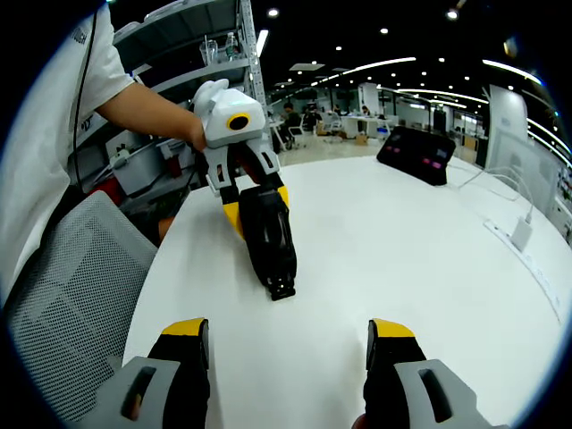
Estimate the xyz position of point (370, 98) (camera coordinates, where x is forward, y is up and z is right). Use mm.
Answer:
(4147, 3731, 2366)

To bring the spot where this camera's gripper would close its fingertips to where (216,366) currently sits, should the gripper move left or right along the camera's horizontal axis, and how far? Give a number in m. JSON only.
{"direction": "left", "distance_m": 0.064}

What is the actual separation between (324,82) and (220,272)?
6179 millimetres

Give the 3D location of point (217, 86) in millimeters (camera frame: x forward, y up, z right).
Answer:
(163, 165, -82)

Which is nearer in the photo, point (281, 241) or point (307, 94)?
point (281, 241)

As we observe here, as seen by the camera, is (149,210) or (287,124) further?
(287,124)

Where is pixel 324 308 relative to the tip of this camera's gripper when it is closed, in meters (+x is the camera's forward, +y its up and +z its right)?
(0.034, -0.012, 0.029)

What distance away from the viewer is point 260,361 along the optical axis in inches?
4.87

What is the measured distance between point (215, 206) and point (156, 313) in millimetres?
258

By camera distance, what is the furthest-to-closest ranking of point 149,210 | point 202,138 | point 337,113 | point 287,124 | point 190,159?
point 337,113
point 287,124
point 149,210
point 190,159
point 202,138

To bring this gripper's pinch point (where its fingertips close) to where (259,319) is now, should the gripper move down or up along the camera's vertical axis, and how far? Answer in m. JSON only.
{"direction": "down", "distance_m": 0.022}

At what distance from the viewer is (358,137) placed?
359.0 cm

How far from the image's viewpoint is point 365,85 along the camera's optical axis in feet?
12.93

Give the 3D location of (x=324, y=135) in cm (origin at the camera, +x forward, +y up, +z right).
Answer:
(441.6, 239.4, 94.2)

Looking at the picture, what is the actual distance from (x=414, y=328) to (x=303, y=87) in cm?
616.5

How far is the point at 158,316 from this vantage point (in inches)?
6.31

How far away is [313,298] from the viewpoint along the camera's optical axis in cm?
17.2

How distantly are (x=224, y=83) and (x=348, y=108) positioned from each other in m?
5.88

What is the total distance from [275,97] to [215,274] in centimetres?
593.6

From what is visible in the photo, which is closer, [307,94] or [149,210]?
[149,210]

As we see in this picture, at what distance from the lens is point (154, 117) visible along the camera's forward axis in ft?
0.71

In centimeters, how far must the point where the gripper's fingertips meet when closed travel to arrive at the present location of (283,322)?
3.7

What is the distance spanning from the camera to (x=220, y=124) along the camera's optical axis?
180mm

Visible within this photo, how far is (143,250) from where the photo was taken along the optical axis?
0.842 feet

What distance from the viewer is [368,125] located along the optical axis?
3.73m

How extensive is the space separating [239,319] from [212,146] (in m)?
0.21

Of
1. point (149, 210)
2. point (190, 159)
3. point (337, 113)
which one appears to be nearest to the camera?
point (190, 159)
